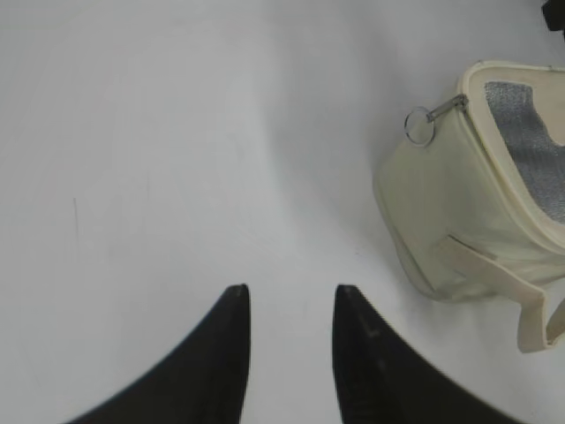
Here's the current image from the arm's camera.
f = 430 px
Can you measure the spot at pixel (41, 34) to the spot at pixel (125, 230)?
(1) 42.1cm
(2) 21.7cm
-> 2
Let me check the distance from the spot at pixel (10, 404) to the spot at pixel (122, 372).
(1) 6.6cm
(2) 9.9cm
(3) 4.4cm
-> 1
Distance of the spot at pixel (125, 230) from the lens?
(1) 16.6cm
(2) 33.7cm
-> 2
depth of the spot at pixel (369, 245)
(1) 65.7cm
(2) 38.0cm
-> 2
